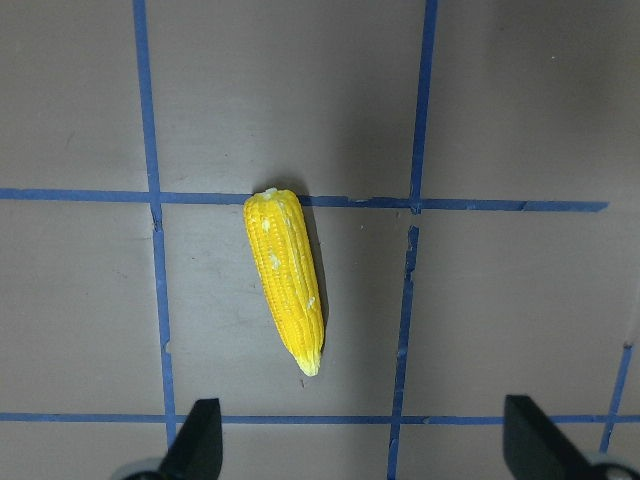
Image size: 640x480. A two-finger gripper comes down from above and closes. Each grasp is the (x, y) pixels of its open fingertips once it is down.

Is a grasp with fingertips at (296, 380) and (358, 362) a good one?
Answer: No

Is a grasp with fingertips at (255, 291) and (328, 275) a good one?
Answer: Yes

